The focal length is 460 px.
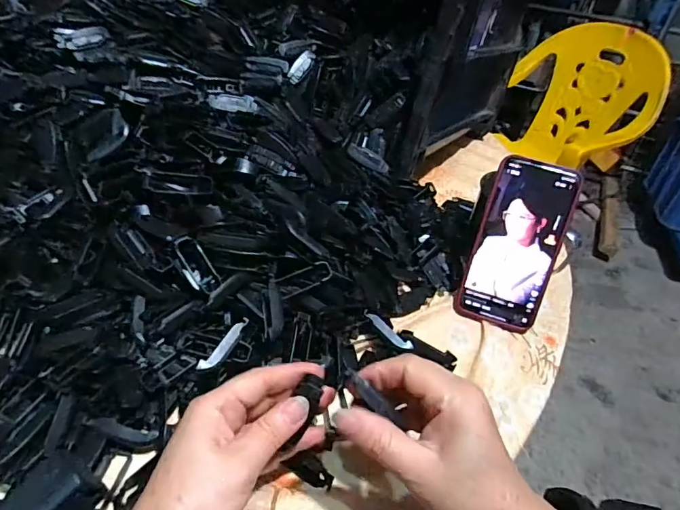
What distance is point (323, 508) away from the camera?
31.2cm

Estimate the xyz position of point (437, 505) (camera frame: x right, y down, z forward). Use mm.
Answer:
(50, 129, 236)

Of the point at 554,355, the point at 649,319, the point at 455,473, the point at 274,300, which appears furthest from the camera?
the point at 649,319

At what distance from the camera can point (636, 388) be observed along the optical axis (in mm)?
1444

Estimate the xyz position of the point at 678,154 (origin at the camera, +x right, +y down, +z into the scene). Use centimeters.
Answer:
(142.2, -42.4, 193.1)

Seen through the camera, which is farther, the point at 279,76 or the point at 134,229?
the point at 279,76

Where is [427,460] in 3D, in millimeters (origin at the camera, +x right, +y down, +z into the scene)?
(46, 107, 240)

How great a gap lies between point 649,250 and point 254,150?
227.4cm

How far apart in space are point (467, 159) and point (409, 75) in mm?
256

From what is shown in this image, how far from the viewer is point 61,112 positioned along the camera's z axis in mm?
459

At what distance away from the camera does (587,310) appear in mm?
1764

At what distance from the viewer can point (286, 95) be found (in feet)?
1.693

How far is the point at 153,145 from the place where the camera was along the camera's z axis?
42.6 cm

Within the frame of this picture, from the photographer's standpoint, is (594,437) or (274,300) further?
(594,437)

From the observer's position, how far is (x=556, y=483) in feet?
3.899

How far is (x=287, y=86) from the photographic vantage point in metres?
0.524

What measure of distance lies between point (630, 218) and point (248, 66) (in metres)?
2.246

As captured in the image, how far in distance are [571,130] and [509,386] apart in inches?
61.11

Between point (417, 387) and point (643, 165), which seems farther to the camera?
point (643, 165)

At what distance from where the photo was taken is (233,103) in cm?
46.3

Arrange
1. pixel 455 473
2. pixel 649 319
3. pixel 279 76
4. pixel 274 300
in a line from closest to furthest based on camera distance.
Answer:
pixel 455 473 < pixel 274 300 < pixel 279 76 < pixel 649 319

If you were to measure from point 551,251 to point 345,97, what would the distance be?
0.926 feet

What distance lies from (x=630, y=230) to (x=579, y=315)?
0.728 m
